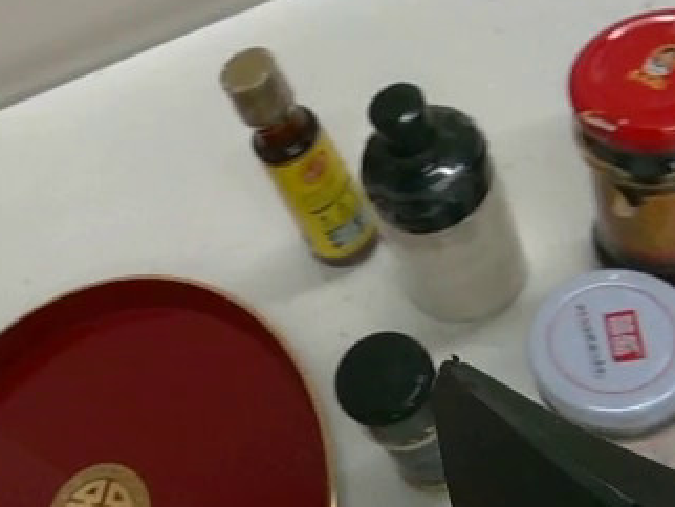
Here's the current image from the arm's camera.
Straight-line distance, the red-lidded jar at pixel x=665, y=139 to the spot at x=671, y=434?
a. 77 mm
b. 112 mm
b
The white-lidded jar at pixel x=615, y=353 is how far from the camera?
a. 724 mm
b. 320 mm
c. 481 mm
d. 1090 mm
b
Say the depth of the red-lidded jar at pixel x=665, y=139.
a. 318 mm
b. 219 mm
a
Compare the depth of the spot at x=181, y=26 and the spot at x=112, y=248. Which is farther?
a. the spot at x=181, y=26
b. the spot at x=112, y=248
a
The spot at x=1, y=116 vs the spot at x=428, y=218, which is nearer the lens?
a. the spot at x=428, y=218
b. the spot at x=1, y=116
a
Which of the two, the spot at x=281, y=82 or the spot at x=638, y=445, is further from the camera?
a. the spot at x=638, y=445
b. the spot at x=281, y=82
b
